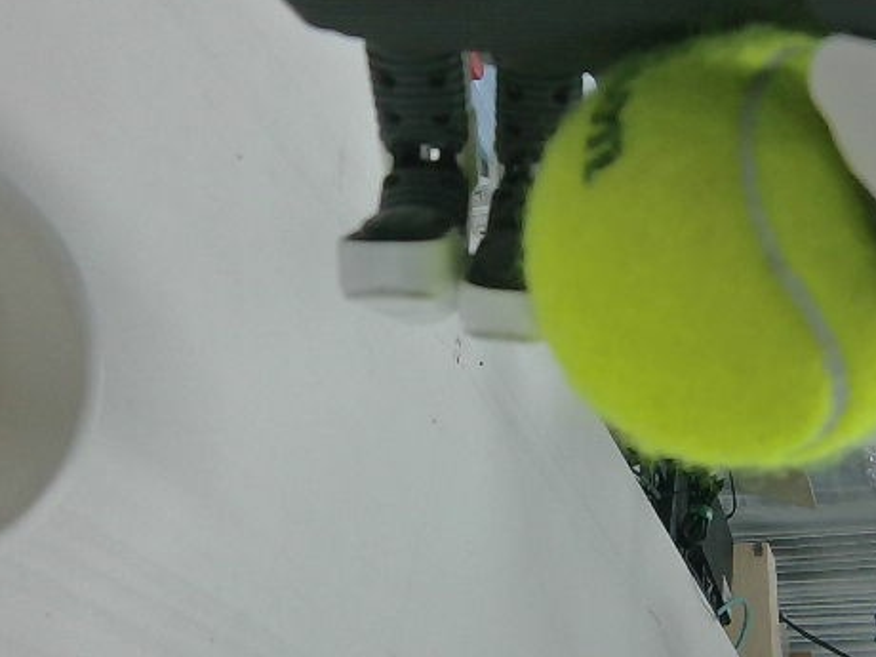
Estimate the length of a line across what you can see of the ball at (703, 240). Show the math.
Actual size ~ 5.6 cm
Edges: (623, 63), (806, 467)
Size in pixels = sqrt((806 - 623)**2 + (467 - 63)**2) = 444 px
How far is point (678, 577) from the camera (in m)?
1.158
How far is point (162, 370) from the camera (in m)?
0.367
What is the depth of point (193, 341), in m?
0.386
